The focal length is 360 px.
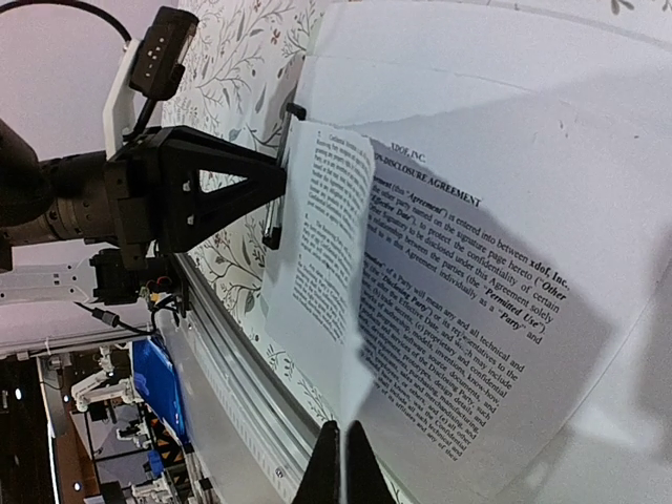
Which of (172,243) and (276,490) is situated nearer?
(172,243)

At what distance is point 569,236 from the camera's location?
10.3 cm

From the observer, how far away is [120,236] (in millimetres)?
169

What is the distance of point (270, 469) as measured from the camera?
1.094 feet

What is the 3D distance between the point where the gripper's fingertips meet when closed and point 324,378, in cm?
13.5

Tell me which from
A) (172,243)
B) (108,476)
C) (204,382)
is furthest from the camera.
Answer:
(108,476)

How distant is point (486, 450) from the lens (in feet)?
0.42

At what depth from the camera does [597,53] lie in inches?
3.30

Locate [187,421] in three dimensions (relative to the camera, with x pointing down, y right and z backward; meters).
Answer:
(0.400, -0.351, -0.723)

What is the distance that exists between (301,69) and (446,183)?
0.442ft

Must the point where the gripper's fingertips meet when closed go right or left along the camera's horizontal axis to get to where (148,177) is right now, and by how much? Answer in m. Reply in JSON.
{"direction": "left", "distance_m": 0.103}

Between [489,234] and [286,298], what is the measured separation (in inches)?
6.36

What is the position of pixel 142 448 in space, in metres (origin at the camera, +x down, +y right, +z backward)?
(2.249, -2.217, -3.221)

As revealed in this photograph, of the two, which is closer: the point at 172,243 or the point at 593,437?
the point at 593,437

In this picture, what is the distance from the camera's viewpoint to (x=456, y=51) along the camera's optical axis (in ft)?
0.42

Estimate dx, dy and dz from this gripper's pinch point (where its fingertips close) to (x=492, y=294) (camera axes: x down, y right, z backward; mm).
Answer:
(-36, 58, -33)

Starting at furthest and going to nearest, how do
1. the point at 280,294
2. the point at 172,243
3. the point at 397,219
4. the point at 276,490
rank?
the point at 276,490 → the point at 280,294 → the point at 172,243 → the point at 397,219

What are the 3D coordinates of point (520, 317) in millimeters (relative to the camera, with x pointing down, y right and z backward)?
(25, 67, -118)

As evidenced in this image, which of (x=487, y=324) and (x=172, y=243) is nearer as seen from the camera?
(x=487, y=324)

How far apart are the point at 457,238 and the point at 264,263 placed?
0.18 metres

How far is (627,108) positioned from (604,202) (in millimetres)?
32

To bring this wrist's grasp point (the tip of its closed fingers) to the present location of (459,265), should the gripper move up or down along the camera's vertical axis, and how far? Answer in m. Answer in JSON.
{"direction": "up", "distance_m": 0.047}

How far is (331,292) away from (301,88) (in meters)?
0.13

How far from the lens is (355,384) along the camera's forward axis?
0.20 m

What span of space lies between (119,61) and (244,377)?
0.62 metres

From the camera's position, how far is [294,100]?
227mm

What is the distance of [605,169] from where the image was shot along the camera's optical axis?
9.0cm
